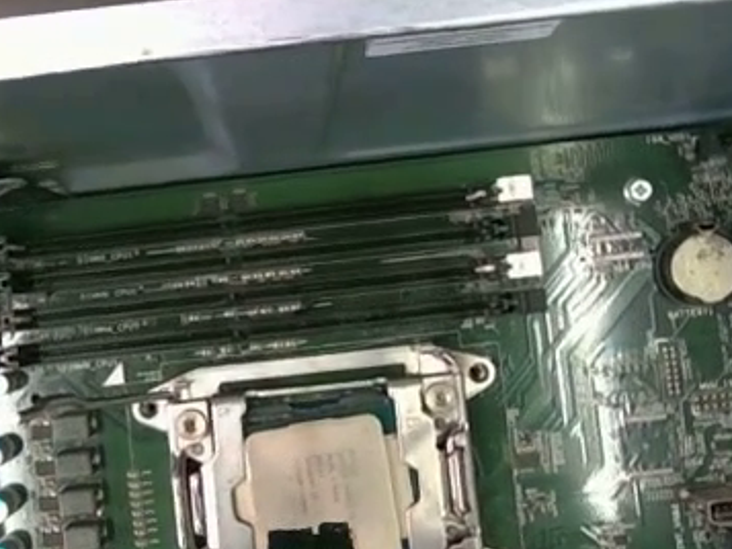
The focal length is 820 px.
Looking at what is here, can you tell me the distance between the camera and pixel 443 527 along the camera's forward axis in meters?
0.229

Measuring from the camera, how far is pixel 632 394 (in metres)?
0.242

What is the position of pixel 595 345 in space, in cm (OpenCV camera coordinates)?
(6.4, 2.0, 24.1)

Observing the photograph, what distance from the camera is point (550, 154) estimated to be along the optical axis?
24.2cm

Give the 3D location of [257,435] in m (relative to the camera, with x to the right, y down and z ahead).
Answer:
(-0.030, 0.044, 0.223)

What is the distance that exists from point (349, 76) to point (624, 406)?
0.143m

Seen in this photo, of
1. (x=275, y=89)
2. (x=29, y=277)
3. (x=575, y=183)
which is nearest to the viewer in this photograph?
(x=275, y=89)

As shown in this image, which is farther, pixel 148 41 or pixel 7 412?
pixel 7 412

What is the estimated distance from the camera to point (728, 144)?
0.240 meters

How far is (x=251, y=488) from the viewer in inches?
8.75

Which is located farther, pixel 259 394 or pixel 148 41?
pixel 259 394

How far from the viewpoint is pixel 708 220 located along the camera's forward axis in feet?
0.799

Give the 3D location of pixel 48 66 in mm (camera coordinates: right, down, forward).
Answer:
(-34, -22, 82)

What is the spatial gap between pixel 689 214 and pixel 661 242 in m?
0.012

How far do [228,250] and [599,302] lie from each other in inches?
4.20

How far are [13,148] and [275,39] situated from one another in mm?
114

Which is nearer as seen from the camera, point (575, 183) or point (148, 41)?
point (148, 41)

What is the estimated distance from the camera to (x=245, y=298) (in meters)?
0.229

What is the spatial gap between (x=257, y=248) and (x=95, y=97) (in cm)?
9.4

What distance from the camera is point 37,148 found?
0.177 m

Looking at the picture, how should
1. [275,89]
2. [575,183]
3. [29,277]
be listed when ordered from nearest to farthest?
1. [275,89]
2. [29,277]
3. [575,183]

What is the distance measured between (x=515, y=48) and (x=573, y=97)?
0.053 meters

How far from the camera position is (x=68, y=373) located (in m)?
0.225
